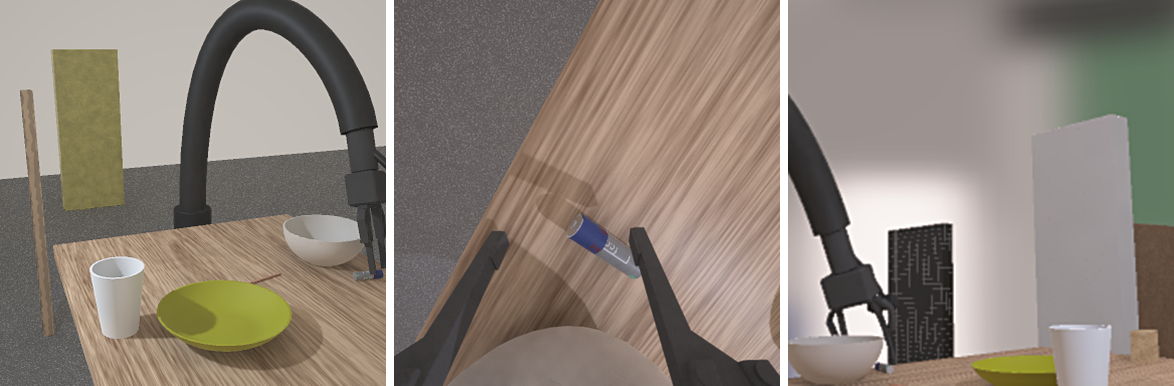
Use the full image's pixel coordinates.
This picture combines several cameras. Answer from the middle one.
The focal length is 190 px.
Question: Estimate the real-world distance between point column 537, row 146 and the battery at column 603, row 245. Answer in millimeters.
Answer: 60

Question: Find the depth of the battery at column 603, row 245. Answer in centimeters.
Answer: 9.9

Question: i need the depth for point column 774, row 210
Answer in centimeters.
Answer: 13.9

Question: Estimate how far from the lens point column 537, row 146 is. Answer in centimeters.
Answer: 9.3

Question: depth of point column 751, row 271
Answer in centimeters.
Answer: 15.2

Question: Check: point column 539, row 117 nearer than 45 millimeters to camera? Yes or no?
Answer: no

